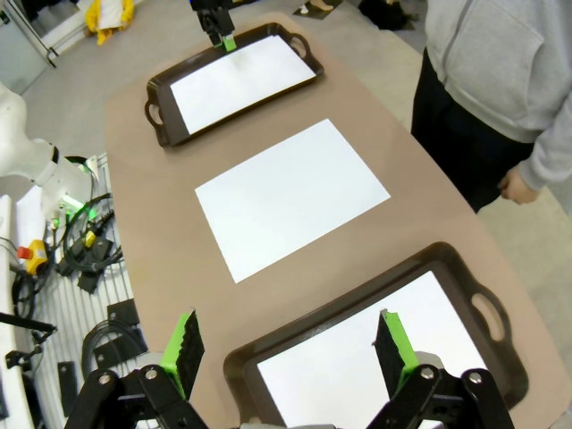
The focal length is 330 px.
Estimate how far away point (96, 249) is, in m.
0.605
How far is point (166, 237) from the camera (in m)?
0.522
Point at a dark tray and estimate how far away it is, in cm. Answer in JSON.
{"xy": [172, 133], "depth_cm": 60.2}
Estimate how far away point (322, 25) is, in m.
1.849
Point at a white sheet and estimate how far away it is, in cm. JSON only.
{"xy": [305, 187], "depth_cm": 49.8}
